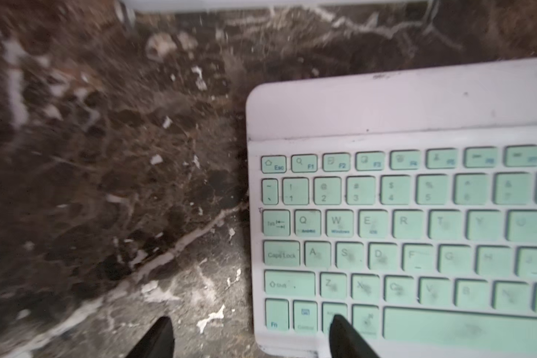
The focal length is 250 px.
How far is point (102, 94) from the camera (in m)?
0.13
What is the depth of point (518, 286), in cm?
12.1
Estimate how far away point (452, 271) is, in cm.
12.4
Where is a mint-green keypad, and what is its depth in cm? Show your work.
Location: (433, 186)
Opposite edges: (432, 175), (432, 204)
Size in the image = 204 − 175 = 29 px
True size ≈ 1.4 cm
Distance from the camera = focal length × true size / size in the image = 250 × 1.4 / 29 = 12.1 cm
